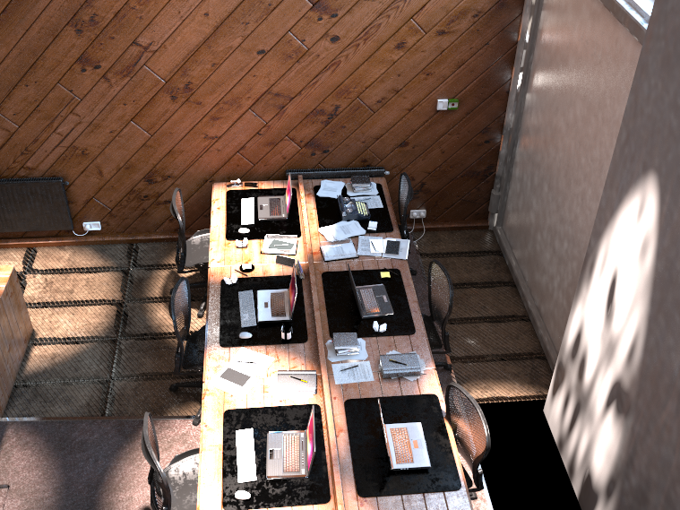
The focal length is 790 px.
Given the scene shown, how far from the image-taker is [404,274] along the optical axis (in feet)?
22.5

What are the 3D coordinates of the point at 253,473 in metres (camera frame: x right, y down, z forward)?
(-0.57, 1.43, 5.13)

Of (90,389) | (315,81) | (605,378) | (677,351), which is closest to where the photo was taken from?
(677,351)

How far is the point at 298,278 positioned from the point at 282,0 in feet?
8.05

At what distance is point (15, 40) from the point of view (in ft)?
23.2

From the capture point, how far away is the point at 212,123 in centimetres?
772

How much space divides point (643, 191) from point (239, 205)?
408cm

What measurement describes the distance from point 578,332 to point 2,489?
4392mm

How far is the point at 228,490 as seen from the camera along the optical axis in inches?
199

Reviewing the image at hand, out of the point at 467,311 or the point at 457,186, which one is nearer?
the point at 467,311

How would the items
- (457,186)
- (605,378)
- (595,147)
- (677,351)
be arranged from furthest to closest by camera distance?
1. (457,186)
2. (595,147)
3. (605,378)
4. (677,351)

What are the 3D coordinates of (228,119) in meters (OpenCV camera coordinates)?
(-1.07, -1.30, 7.71)

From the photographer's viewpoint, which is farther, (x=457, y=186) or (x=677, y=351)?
(x=457, y=186)

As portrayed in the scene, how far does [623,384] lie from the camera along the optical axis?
4963mm

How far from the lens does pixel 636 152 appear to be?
4697 mm

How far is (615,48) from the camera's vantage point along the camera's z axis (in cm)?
568

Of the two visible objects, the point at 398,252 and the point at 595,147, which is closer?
the point at 595,147

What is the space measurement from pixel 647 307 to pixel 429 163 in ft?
12.8

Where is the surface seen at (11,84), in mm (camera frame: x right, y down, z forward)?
(-2982, -1541, 7296)

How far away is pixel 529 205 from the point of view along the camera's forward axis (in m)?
7.66

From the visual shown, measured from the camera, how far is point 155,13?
704 centimetres

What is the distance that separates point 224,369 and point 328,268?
1.47 m

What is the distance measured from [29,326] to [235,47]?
10.3 ft
